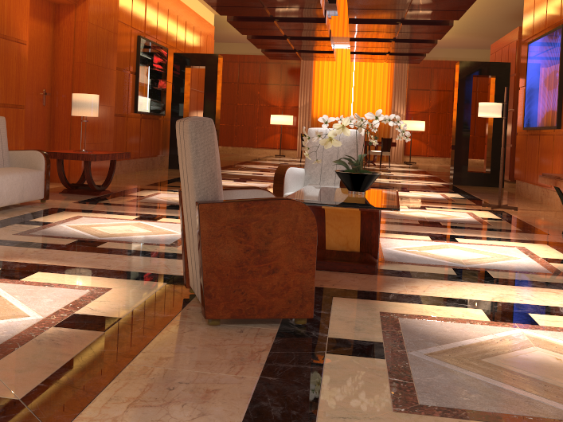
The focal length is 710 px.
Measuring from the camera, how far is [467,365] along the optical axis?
2.99m

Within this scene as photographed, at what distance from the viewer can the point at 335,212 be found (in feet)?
15.3

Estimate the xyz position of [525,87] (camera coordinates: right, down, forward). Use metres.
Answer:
(4.05, -2.06, 11.85)

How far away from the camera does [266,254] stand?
328cm

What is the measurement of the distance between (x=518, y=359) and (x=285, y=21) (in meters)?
12.8

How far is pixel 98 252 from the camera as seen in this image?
194 inches

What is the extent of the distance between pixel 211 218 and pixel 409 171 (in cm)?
1652

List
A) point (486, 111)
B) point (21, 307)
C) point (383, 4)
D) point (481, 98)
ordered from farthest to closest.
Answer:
point (481, 98), point (383, 4), point (486, 111), point (21, 307)

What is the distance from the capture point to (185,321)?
336 centimetres

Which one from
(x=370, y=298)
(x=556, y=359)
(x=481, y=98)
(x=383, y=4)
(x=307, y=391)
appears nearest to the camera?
(x=307, y=391)

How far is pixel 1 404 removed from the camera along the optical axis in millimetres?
2264

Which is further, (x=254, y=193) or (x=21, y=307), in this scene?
(x=254, y=193)

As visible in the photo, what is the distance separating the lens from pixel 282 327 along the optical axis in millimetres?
3357

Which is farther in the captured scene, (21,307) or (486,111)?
(486,111)

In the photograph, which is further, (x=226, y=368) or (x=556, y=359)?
(x=556, y=359)

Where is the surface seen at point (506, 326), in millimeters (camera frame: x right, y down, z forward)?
(1109, 564, 3647)

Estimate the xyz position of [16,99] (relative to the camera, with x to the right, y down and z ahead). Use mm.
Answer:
(-3229, -1344, 8335)

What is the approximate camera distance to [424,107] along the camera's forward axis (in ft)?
84.2

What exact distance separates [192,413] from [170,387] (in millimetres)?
235

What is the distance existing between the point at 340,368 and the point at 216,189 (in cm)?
99

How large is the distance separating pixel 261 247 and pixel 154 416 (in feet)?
3.80

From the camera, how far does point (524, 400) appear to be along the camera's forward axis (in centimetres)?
263

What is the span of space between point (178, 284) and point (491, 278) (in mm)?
2132
